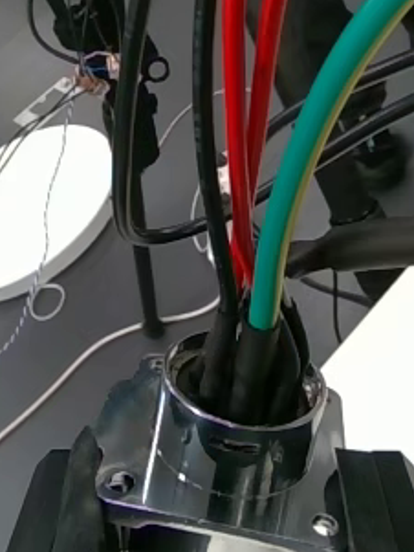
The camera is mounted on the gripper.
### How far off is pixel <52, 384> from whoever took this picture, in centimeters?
151.1 centimeters from the camera.

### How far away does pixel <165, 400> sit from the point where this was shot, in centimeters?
I'd estimate 11.8 centimeters.

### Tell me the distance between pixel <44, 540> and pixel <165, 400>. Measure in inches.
Roughly 1.1 inches in a straight line.

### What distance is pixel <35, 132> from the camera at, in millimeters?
Around 2020 millimeters.

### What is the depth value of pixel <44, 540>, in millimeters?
It's 99 millimeters away.

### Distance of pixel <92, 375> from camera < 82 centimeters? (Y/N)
N

